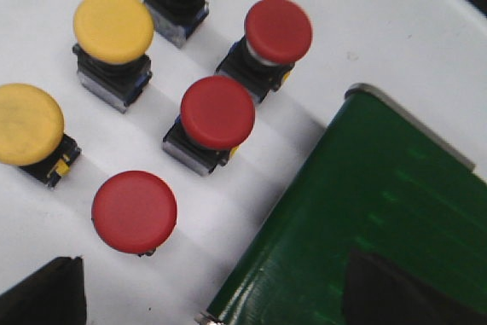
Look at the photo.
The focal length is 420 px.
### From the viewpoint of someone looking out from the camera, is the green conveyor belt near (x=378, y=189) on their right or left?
right

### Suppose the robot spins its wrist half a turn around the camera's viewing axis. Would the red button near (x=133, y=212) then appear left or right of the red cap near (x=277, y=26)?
right

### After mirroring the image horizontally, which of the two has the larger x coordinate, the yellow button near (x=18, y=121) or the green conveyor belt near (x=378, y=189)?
the yellow button

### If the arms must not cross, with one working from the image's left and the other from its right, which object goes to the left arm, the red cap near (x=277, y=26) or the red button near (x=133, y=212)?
the red button

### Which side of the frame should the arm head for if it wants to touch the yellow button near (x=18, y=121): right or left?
left

